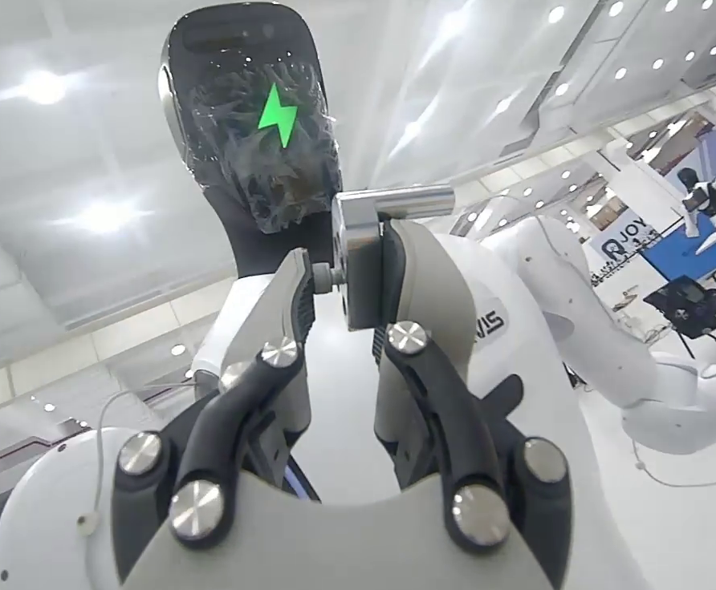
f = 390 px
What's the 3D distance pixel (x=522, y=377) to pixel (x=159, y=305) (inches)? Approximately 218.3 in.
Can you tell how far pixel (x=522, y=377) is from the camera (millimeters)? Approximately 299 mm.
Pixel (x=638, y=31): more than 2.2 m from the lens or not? Yes.
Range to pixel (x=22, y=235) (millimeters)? Approximately 3625 mm.
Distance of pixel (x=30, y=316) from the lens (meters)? Approximately 4.175 m.
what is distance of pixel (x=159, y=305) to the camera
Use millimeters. Approximately 5097 mm.
